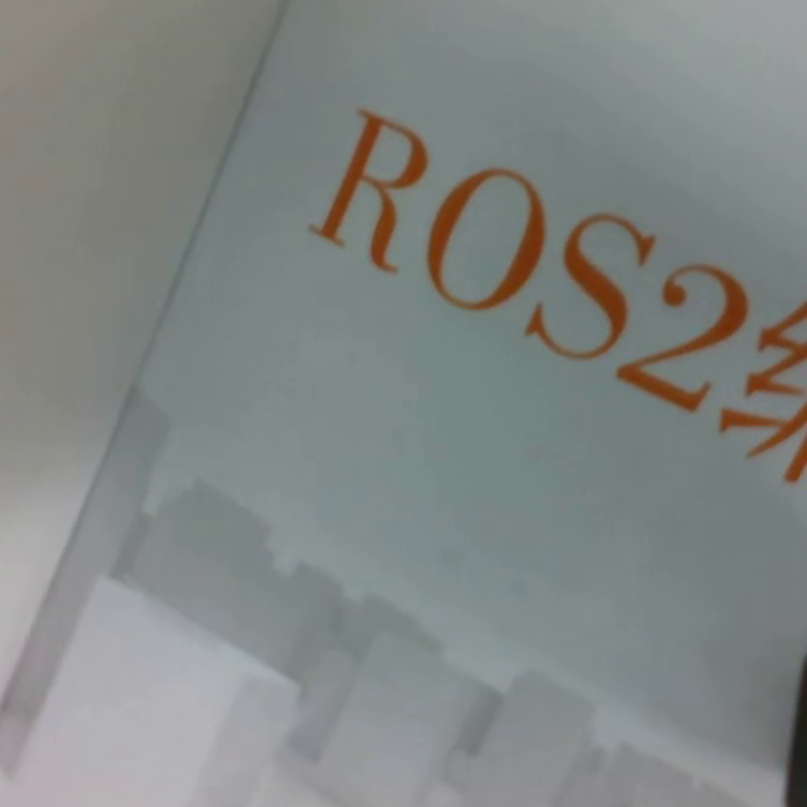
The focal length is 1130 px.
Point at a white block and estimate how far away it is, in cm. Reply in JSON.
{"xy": [537, 736], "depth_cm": 13.4}
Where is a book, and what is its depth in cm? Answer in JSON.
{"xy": [558, 404], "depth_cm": 13.3}
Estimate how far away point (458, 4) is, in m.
0.138
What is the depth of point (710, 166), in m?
0.128
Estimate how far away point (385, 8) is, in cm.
14.1
